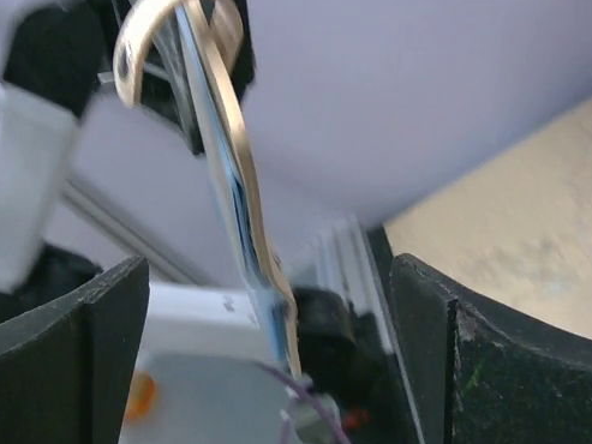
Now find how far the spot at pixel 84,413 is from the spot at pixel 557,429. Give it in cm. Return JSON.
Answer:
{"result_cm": 8.4}
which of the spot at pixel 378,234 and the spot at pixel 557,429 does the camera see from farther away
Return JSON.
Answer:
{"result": "spot at pixel 378,234"}
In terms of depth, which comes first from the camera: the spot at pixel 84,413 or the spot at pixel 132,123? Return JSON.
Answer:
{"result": "spot at pixel 84,413"}
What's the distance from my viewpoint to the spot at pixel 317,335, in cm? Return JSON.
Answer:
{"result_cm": 45.7}
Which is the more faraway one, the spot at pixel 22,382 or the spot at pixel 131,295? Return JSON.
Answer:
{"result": "spot at pixel 131,295"}
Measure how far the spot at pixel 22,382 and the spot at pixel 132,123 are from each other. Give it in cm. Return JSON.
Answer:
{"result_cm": 63.1}
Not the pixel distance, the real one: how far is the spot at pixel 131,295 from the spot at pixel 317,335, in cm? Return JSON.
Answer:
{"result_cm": 35.1}
